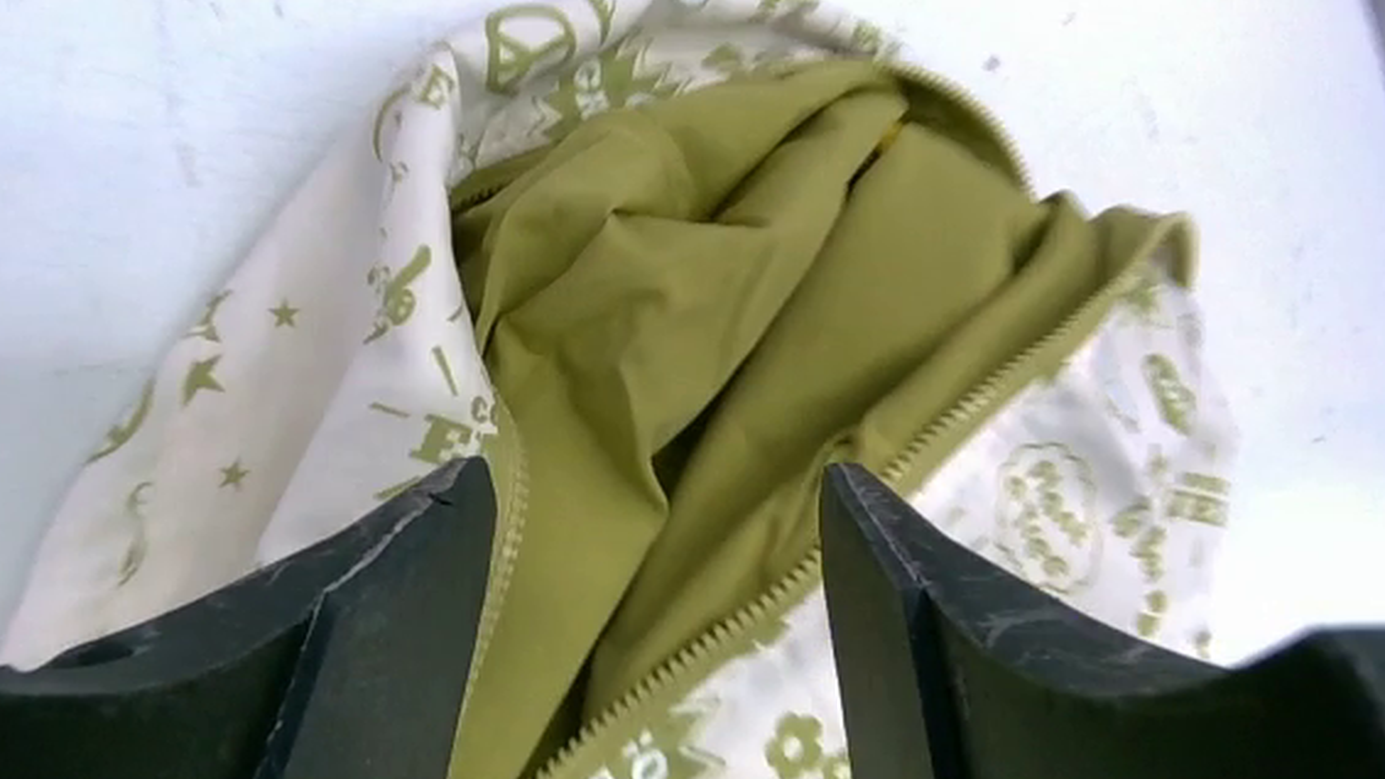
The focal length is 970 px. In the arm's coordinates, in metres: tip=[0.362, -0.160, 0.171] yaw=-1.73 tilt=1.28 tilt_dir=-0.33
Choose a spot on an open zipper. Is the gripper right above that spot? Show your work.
Open zipper: pixel (1001, 380)
Spot straight below the gripper: (412, 587)
Error right in the picture: about 0.128 m
Error up in the picture: about 0.052 m
Picture right, in the arm's axes = (cos(yaw), sin(yaw)) = (cos(-1.73), sin(-1.73)) = (-0.159, -0.987)
Picture up, in the arm's axes = (-sin(yaw), cos(yaw)) = (0.987, -0.159)
Move = error right * picture right + error up * picture up = 0.128 * (-0.159, -0.987) + 0.052 * (0.987, -0.159) = (0.031, -0.135) m
Target = tip + move = (0.362, -0.160) + (0.031, -0.135) = (0.393, -0.295) m
Length of the move = sqrt(0.031^2 + (-0.135)^2) = 0.139 m
Lined up (within 0.02 m)? 0.139 >= 0.02, so no
